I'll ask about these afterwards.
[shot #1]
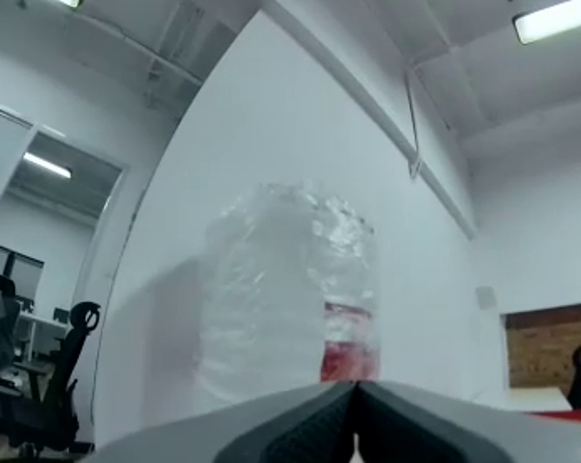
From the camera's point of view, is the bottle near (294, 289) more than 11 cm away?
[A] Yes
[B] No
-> [A] Yes
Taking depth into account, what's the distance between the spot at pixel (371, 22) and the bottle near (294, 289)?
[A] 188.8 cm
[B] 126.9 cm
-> [A] 188.8 cm
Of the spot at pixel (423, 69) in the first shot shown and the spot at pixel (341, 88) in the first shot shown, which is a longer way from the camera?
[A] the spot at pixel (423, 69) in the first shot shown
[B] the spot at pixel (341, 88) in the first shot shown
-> [A] the spot at pixel (423, 69) in the first shot shown
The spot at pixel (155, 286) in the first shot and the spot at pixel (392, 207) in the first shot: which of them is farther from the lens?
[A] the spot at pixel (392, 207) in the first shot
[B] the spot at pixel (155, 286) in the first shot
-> [A] the spot at pixel (392, 207) in the first shot
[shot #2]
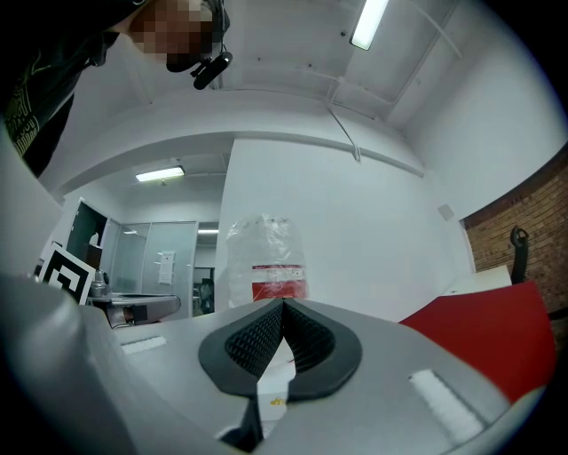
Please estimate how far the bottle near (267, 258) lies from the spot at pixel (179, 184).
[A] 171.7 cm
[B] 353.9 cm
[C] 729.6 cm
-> [B] 353.9 cm
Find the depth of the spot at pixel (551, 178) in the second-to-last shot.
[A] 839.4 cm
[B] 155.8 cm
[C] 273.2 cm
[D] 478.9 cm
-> [B] 155.8 cm
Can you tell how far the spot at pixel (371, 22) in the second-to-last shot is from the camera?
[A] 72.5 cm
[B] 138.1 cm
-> [B] 138.1 cm
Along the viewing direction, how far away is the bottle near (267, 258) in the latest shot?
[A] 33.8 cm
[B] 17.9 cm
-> [A] 33.8 cm
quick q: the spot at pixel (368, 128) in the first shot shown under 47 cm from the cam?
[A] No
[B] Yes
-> [A] No
